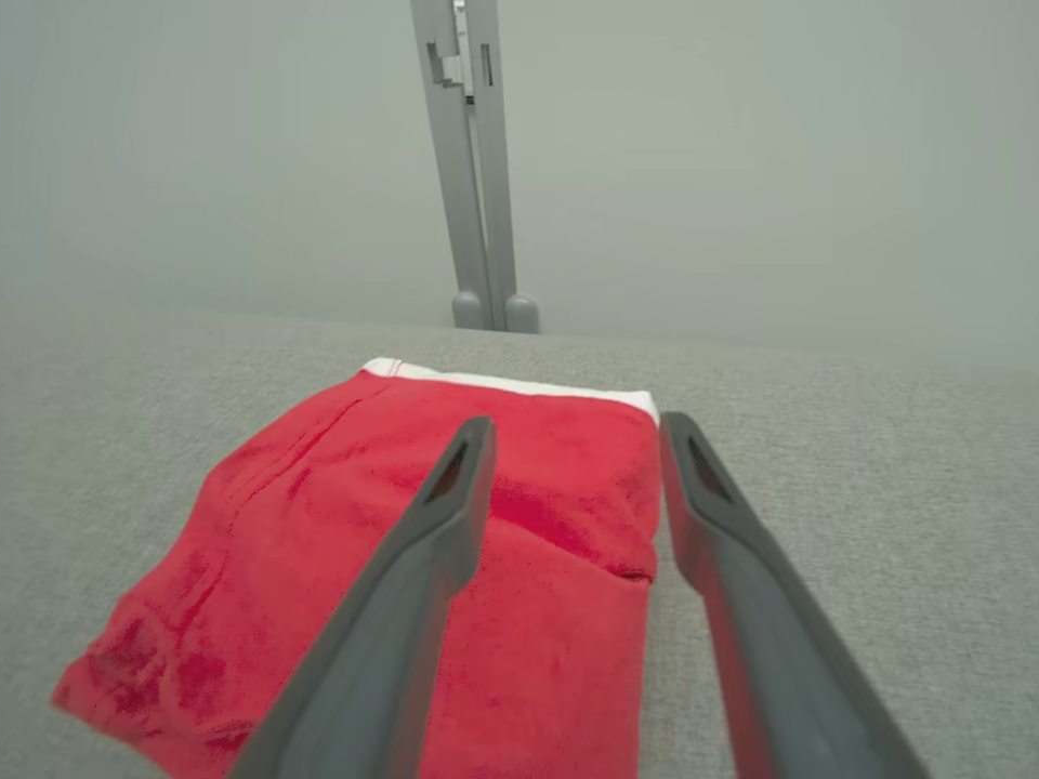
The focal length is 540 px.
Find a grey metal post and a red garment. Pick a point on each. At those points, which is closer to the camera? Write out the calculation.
Grey metal post: pixel (462, 163), depth ≈ 56.5 cm
Red garment: pixel (317, 583), depth ≈ 15.7 cm
Depths: 15.7 < 56.5
Closer: red garment
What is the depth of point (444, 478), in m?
0.09
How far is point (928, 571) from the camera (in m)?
0.21
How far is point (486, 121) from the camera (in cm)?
53.6
